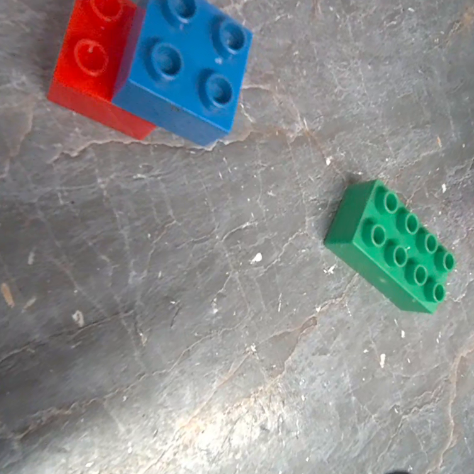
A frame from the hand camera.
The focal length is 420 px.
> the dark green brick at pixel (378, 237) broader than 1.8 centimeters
Yep.
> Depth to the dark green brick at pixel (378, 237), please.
~18.6 centimeters.
